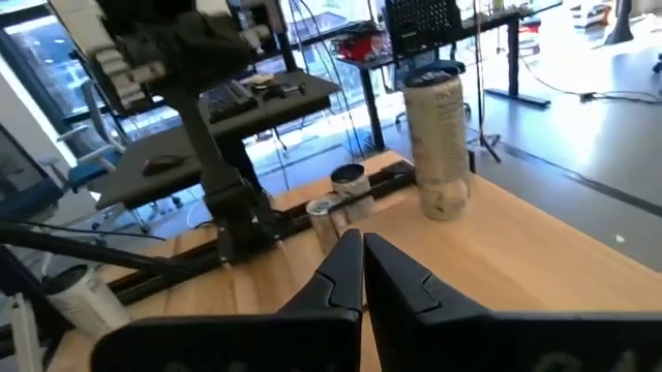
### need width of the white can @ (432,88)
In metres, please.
About 0.053 m.

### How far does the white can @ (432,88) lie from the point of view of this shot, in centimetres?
About 31.1 cm.

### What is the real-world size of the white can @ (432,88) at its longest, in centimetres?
About 16.0 cm.

